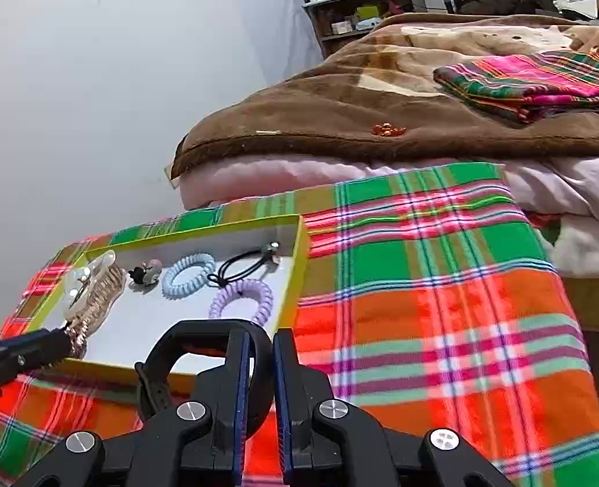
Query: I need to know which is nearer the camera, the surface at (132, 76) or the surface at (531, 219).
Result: surface at (531, 219)
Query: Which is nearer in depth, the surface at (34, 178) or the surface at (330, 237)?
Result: surface at (330, 237)
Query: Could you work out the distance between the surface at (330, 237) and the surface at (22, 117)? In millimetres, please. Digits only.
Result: 998
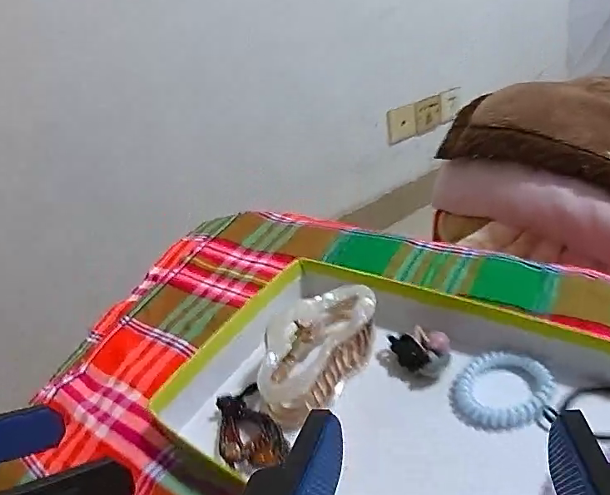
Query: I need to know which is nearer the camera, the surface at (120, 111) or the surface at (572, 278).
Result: surface at (572, 278)
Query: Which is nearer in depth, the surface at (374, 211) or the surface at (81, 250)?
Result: surface at (81, 250)
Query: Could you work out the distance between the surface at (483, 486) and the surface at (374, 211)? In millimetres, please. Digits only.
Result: 1119
